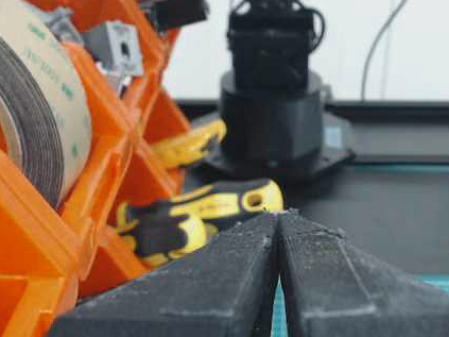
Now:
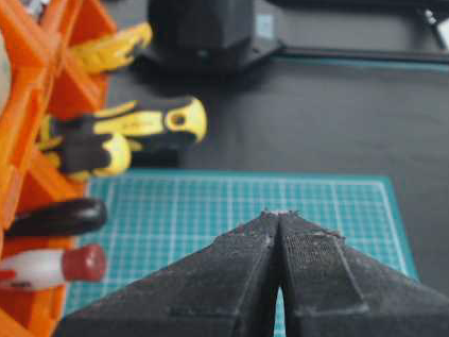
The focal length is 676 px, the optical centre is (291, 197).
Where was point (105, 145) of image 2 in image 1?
[181, 225]
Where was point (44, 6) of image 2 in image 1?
[124, 88]
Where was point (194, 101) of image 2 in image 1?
[271, 183]
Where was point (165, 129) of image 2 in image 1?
[241, 210]
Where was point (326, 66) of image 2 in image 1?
[397, 172]
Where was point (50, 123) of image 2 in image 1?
[126, 210]
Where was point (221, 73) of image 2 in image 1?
[292, 182]
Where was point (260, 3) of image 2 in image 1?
[328, 117]
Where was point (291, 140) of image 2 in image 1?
[366, 243]
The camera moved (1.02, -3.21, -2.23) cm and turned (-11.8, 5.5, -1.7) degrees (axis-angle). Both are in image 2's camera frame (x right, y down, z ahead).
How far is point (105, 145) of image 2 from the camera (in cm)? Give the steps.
In image 1: (181, 225)
Lens distortion: small
With the camera's turn undone = (181, 225) rotated by (11.8, -5.5, 1.7) degrees = (112, 79)
Disparity in y = 79 − 145 = -66 px
Pixels from centre = 79 − 197 = -118 px
Depth = (focal length × move down − pixels from centre × move ahead) / disparity = (676 × (-3.21) − (-118) × (-2.23)) / (-66) = (-2169.96 − 263.14) / (-66) = -2433.1 / (-66) = 36.9 cm
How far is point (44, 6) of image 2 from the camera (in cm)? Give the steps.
In image 1: (124, 88)
Lens distortion: small
With the camera's turn undone = (124, 88) rotated by (11.8, -5.5, 1.7) degrees = (47, -74)
Disparity in y = -74 − 6 = -80 px
Pixels from centre = -74 − 197 = -271 px
Depth = (focal length × move down − pixels from centre × move ahead) / disparity = (676 × (-3.21) − (-271) × (-2.23)) / (-80) = (-2169.96 − 604.33) / (-80) = -2774.29 / (-80) = 34.7 cm
